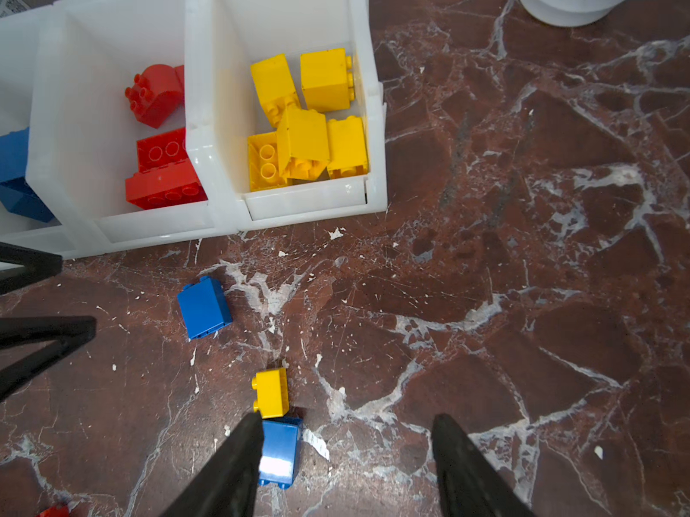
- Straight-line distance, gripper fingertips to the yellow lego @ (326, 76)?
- 24.5 centimeters
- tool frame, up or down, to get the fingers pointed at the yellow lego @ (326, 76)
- up
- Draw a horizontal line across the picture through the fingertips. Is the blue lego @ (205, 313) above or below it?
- above
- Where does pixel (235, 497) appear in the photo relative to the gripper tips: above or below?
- below
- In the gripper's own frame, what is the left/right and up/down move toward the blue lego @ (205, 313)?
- left 11.1 centimeters and down 5.7 centimeters
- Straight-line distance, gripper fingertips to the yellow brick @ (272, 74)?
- 25.9 centimeters
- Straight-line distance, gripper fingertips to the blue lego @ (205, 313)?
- 18.4 centimeters
